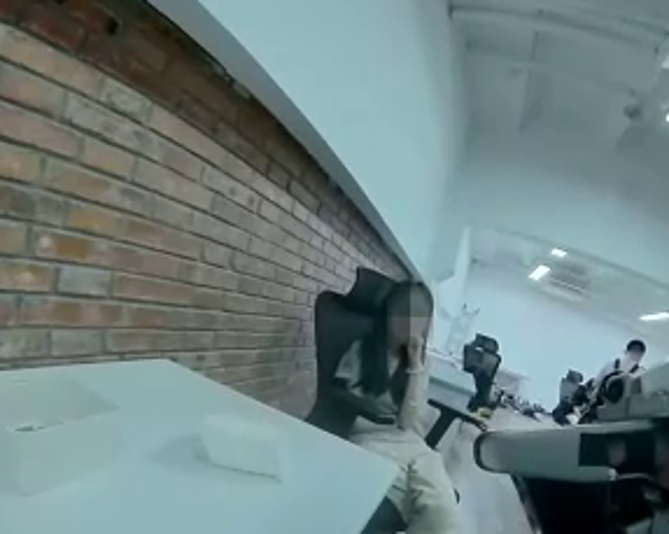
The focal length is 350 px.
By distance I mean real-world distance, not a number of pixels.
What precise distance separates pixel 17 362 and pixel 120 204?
0.350 metres

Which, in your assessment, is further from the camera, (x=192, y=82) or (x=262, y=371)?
(x=262, y=371)

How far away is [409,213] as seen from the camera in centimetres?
212.5

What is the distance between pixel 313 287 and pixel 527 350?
13.449ft

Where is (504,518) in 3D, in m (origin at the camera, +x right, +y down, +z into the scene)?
(1.159, 1.557, 1.758)

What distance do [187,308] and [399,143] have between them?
125.2cm

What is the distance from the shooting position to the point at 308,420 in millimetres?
1177

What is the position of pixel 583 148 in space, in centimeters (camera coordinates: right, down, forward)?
(220.3, -121.0, 295.9)

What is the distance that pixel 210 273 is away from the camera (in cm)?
92.6

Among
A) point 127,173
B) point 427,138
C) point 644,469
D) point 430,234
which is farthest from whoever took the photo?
point 430,234

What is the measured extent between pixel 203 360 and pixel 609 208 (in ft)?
11.017

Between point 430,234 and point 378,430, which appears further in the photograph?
point 430,234

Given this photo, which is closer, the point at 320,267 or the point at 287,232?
the point at 287,232

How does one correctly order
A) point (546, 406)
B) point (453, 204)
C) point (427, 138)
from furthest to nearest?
point (546, 406) > point (453, 204) > point (427, 138)

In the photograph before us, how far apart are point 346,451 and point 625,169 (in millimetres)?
3627

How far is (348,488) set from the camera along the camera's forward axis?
0.399 m

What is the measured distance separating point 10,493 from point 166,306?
0.609m

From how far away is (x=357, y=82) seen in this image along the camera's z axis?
118.2 centimetres

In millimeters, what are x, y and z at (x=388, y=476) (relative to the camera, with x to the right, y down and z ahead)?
(86, 314, 467)

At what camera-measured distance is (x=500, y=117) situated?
3.242m

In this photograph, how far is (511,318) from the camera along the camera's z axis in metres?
4.632

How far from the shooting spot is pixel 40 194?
1.663 ft

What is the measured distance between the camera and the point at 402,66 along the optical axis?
4.985 ft
